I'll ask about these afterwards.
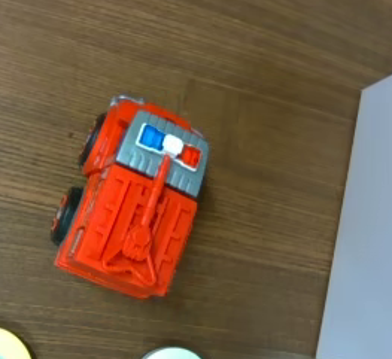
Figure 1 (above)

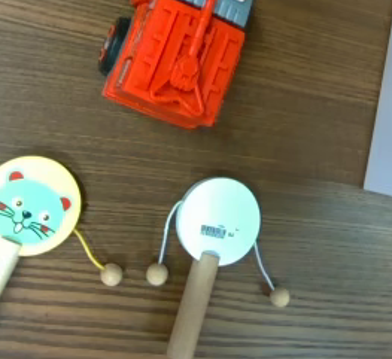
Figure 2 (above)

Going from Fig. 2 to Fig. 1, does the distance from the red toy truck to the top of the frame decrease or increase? Increase.
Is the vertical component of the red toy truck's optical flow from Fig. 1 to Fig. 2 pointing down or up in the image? Up.
